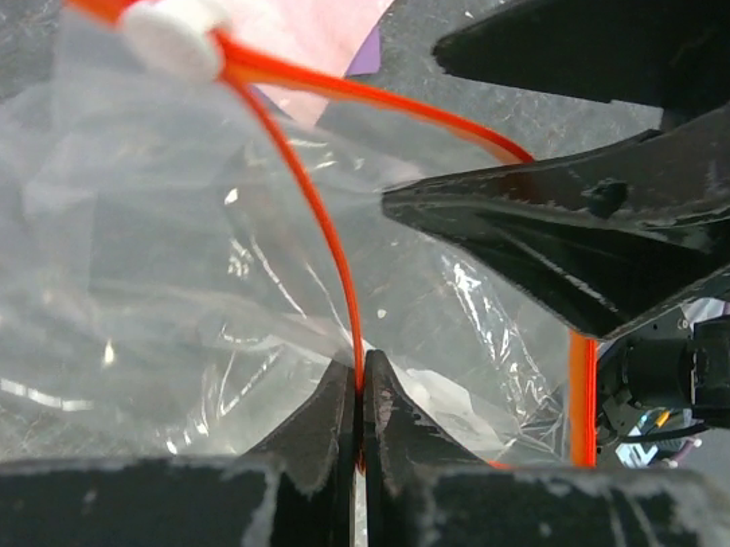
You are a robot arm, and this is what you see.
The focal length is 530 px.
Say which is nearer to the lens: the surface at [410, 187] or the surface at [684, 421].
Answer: The surface at [410, 187], by the look of it.
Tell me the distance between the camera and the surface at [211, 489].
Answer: It's 0.032m away.
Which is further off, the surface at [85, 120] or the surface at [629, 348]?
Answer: My answer is the surface at [629, 348].
